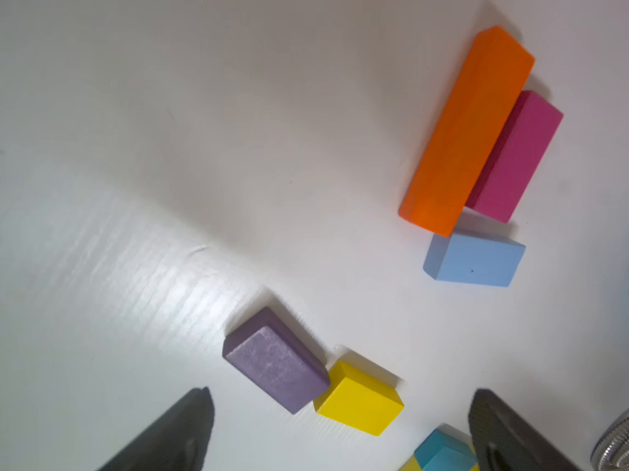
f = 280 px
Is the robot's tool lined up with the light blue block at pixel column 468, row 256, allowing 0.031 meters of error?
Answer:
No
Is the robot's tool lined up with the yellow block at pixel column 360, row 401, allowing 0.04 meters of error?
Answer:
No
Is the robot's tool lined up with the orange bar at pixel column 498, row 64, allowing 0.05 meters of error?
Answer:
No
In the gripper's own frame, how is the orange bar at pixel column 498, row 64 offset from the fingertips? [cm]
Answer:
right: 7.2, up: 10.1, forward: 8.6
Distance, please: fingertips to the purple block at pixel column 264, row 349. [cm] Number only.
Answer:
6.3
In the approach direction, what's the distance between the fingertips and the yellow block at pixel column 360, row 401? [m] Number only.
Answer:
0.054
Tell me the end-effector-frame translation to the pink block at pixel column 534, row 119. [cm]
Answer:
right: 9.9, up: 7.9, forward: 9.3
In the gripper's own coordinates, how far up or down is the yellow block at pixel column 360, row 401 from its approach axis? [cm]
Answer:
down: 7.4
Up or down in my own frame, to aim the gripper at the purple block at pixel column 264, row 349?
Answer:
down
